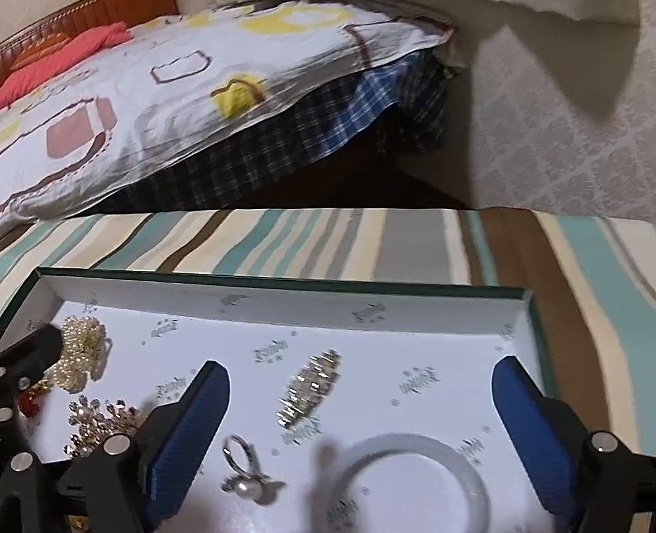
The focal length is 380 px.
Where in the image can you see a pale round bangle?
(400,512)

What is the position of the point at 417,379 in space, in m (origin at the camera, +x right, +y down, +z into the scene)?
(0.041, 0.054, 0.170)

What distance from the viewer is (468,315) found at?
0.173 m

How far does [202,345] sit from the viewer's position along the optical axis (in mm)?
202

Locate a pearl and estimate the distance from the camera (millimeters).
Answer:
[248, 473], 137 millimeters

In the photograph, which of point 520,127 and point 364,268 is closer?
point 364,268

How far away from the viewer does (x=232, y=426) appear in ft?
0.544

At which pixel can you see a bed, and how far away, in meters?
(123,109), 0.517 meters

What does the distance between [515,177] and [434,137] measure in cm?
20.7

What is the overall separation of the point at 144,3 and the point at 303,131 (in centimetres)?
213.6

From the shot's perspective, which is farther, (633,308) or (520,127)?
(520,127)

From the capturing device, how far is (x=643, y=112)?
0.416 metres

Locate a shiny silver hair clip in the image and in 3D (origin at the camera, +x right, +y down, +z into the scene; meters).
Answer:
[309, 390], at (-0.009, 0.059, 0.174)

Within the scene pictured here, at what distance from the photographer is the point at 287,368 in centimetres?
18.5

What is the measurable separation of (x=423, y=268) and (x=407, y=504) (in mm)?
136

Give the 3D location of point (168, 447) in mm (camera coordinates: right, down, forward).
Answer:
(-37, 41, 74)

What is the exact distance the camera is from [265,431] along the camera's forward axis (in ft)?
0.532

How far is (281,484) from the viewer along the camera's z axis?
143 mm

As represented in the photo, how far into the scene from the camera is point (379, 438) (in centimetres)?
15.1

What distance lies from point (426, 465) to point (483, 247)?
150 mm

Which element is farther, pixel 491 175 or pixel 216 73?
pixel 491 175
